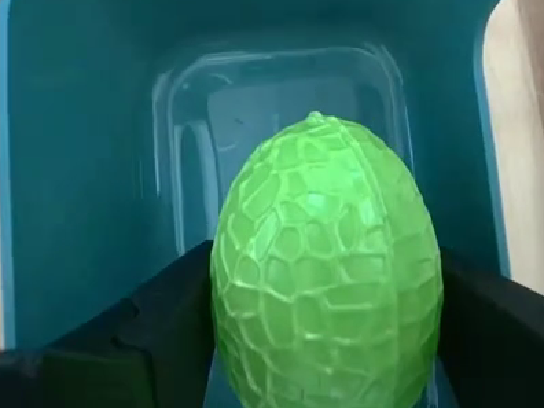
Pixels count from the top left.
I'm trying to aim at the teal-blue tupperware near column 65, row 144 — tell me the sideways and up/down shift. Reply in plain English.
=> It needs 6 centimetres left and 3 centimetres up.
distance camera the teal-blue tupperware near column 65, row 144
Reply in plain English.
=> 10 centimetres, roughly.
